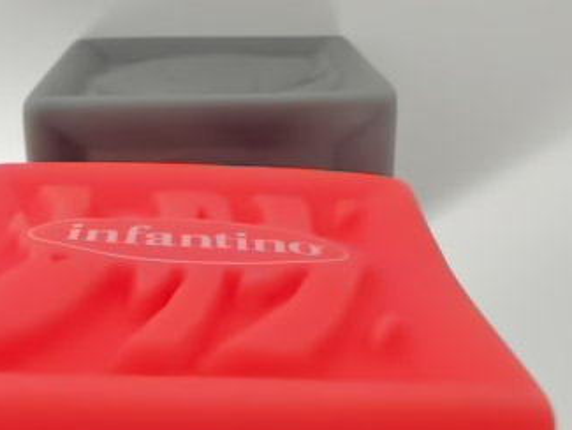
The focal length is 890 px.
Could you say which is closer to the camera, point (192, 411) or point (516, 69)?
point (192, 411)

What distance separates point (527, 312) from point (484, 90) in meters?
0.051

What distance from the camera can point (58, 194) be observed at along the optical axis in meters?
0.095

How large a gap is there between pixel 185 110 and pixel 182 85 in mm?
13

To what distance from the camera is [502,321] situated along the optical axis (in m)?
0.202

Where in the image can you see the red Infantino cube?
(180,399)

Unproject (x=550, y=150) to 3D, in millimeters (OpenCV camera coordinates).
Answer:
(54, -13, 189)

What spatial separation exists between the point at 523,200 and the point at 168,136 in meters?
0.092

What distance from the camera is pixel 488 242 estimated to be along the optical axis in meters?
0.195

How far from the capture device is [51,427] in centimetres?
6.6

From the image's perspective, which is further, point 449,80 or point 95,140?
point 449,80

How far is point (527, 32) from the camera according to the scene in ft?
0.589

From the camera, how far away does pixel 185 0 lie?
0.173 meters

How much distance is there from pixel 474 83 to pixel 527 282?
0.046 meters

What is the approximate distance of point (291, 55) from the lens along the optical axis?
17.0 cm

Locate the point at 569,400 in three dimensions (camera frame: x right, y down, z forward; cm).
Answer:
(6.3, 4.1, 21.0)

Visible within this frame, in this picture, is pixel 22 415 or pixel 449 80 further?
pixel 449 80

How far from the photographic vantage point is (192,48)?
0.569 feet
